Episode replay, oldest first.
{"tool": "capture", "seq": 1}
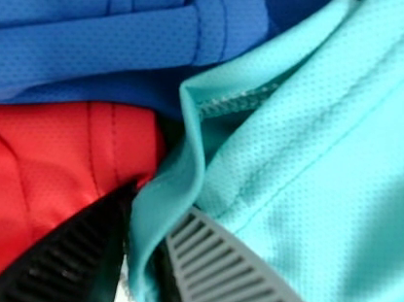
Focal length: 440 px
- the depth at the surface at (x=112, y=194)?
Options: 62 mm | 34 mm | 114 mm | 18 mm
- 114 mm
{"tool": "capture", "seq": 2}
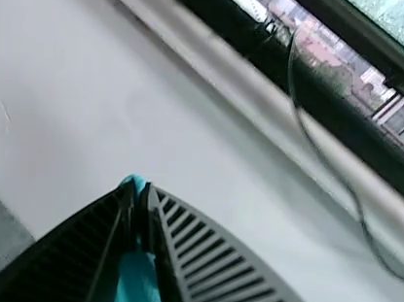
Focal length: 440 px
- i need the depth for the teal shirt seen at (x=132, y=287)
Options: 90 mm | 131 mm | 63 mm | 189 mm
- 131 mm
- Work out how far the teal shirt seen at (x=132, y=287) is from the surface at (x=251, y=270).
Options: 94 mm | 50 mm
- 50 mm
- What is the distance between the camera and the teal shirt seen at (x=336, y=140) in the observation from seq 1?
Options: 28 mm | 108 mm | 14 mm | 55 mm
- 108 mm
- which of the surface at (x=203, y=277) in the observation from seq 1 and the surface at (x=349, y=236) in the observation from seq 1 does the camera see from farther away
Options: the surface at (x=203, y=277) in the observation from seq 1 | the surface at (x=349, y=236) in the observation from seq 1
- the surface at (x=349, y=236) in the observation from seq 1
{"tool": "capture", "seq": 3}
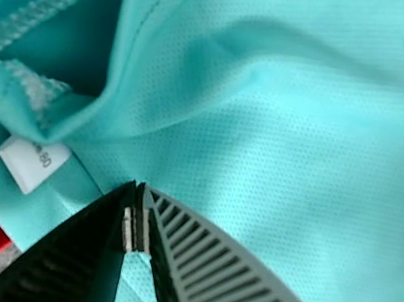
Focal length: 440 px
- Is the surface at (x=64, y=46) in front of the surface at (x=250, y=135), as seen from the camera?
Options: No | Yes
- Yes
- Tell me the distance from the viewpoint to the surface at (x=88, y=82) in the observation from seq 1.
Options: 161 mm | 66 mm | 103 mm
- 103 mm
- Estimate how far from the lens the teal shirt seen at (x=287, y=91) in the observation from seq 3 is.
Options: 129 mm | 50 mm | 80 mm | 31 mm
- 129 mm
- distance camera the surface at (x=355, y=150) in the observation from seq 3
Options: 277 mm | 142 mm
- 142 mm
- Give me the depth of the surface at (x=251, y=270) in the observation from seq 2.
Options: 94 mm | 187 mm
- 94 mm
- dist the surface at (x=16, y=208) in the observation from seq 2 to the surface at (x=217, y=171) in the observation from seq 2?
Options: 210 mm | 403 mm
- 210 mm
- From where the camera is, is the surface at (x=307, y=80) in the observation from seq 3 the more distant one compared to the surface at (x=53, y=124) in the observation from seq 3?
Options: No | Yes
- Yes
